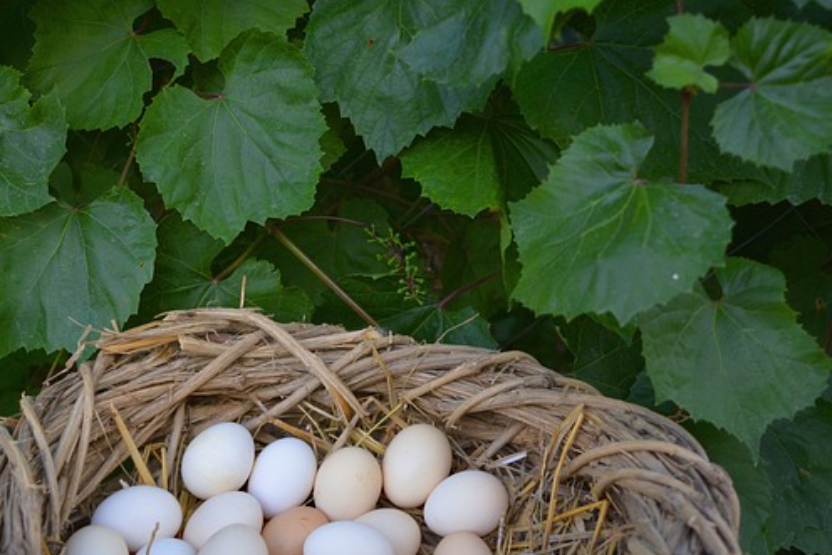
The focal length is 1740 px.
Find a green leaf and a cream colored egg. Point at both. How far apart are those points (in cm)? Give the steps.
Green leaf: at (613, 230), depth ≈ 101.8 cm
Cream colored egg: at (415, 465), depth ≈ 112.5 cm
Difference across the image ≈ 18.1 cm
Depth difference = 112.5 - 101.8 = 10.7 cm
Distance = √(difference across the image² + depth difference²) = √(18.1² + 10.7²) = 21.0 cm
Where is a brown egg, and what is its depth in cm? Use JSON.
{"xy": [291, 539], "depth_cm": 111.6}
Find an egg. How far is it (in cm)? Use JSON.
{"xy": [140, 513], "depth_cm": 110.1}
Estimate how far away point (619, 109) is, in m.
1.140
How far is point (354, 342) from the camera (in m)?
1.139
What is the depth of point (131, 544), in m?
1.103
